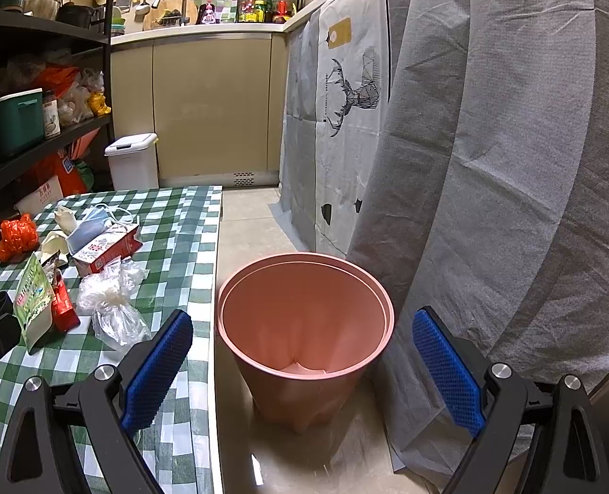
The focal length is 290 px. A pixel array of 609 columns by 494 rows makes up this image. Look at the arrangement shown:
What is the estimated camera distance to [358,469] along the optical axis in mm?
415

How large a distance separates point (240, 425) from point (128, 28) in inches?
82.33

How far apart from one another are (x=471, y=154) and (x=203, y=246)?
40.6 centimetres

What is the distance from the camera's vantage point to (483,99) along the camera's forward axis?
252 mm

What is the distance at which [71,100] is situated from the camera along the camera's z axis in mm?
756

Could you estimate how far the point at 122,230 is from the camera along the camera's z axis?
1.296 ft

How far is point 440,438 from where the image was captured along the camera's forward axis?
31.6 cm

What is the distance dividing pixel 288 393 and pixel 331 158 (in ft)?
1.76

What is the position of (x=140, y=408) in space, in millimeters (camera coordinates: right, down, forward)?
(-48, 48, 65)

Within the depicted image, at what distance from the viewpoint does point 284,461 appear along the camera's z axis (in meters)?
0.43

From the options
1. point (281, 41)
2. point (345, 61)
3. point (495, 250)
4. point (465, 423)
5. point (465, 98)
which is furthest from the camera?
point (281, 41)

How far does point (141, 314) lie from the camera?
12.11 inches

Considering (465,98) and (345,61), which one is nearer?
(465,98)

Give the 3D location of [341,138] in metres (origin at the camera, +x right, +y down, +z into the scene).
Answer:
(0.082, -0.242, 0.611)

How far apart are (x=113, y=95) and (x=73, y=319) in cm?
120.5

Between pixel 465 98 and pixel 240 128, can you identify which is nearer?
pixel 465 98

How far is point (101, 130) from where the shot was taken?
1008 mm

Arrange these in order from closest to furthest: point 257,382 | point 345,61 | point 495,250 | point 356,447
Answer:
point 495,250 < point 257,382 < point 356,447 < point 345,61

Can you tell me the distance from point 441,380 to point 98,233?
48.1cm

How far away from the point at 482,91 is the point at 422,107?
94 mm

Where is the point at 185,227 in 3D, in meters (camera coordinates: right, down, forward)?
(-0.212, -0.034, 0.488)

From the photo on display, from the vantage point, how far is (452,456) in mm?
293

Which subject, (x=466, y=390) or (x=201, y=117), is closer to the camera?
(x=466, y=390)
